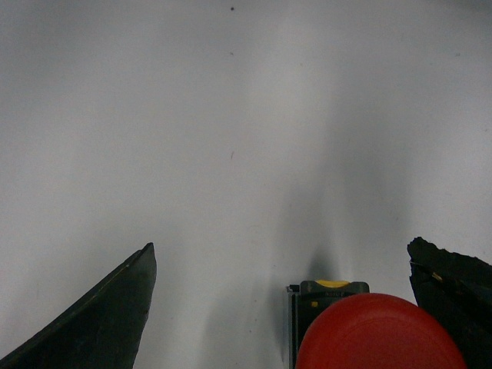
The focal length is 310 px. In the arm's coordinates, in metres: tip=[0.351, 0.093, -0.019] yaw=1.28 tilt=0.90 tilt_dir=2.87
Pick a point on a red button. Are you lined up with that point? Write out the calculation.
Red button: at (380, 334)
Going straight down, the gripper lands at: (276, 272)
Error right in the picture ~ 0.019 m
Error up in the picture ~ -0.021 m
Picture right, in the arm's axes = (cos(yaw), sin(yaw)) = (cos(1.28), sin(1.28)) = (0.287, 0.958)
Picture up, in the arm's axes = (-sin(yaw), cos(yaw)) = (-0.958, 0.287)
Move = error right * picture right + error up * picture up = 0.019 * (0.287, 0.958) + (-0.021) * (-0.958, 0.287) = (0.026, 0.012) m
New position = tip + move = (0.351, 0.093) + (0.026, 0.012) = (0.377, 0.105) m
Length of the move = sqrt(0.026**2 + 0.012**2) = 0.029 m
Lined up (within 0.02 m)? 0.029 >= 0.02, so no
